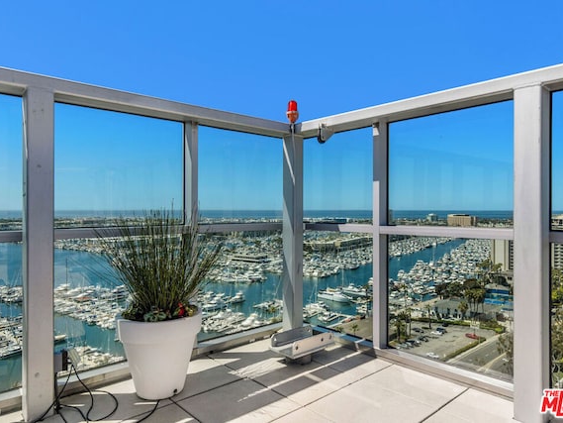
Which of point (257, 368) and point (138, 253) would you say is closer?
point (138, 253)

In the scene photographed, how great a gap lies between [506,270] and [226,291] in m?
2.18

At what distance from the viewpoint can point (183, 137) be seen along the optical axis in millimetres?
2948

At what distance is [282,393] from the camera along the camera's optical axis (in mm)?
2349

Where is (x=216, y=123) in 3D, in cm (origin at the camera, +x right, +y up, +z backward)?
(-58, 78, -307)

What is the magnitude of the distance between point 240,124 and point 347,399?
2299 mm

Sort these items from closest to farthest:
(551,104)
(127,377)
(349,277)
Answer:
(551,104) → (127,377) → (349,277)

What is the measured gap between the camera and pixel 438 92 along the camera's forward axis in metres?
2.45

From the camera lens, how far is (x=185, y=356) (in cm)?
229

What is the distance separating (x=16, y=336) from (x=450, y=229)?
9.87ft

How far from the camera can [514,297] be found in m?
2.19

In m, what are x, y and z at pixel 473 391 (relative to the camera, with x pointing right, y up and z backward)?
(1.30, -1.22, -2.40)

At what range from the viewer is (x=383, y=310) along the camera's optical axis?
2999mm

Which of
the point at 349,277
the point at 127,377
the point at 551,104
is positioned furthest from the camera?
the point at 349,277

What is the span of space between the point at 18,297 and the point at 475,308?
10.1 ft

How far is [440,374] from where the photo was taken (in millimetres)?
2614

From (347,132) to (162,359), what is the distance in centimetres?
248

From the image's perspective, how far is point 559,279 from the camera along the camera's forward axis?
6.98ft

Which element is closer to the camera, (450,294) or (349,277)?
(450,294)

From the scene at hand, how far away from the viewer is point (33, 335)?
6.66ft

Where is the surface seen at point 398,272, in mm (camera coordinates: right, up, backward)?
(976, -514, -2942)

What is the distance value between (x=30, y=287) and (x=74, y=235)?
42 cm

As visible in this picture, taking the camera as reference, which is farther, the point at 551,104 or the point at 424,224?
the point at 424,224
